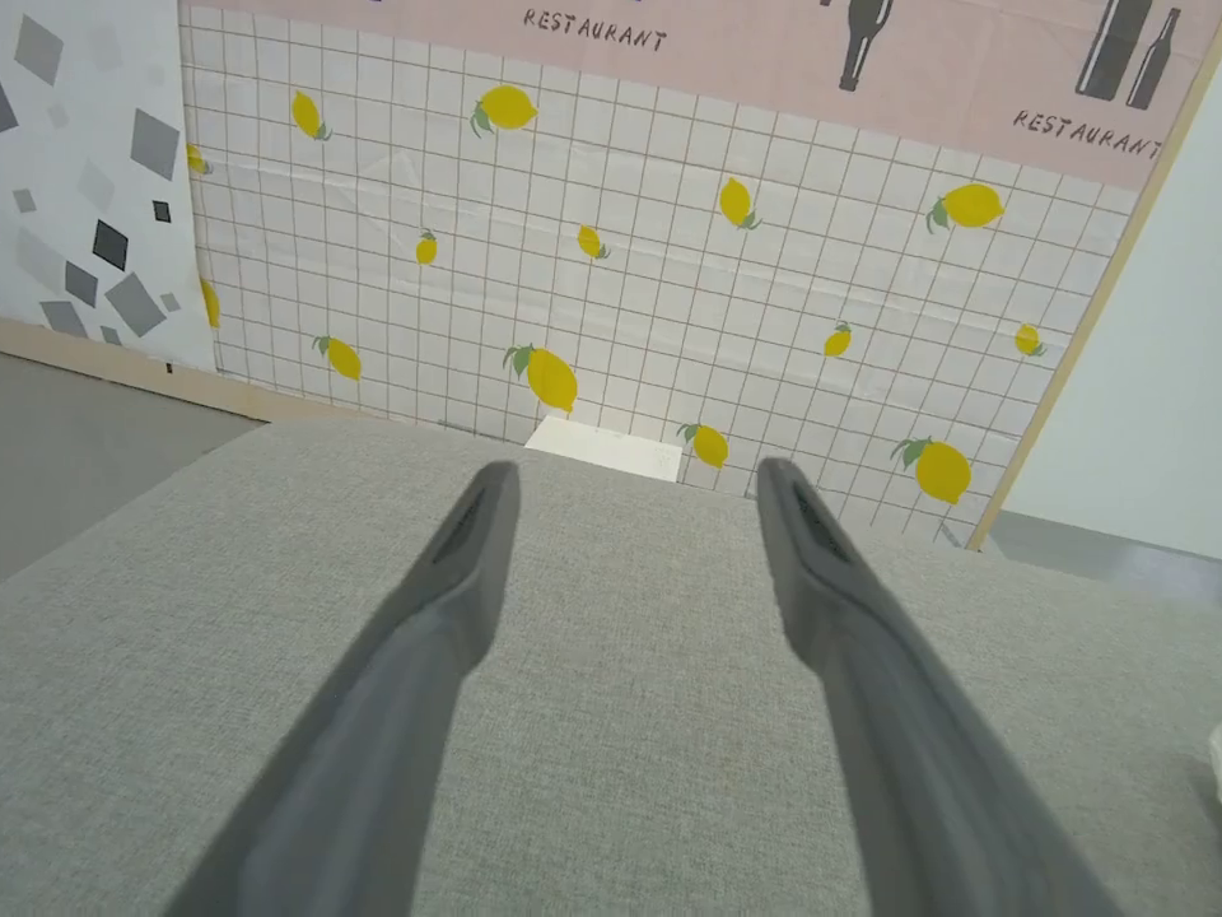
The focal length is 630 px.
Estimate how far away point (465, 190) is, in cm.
86.9
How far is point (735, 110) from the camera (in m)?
0.770
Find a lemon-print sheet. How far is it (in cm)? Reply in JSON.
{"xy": [731, 278], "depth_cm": 85.7}
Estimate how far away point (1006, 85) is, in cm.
71.1
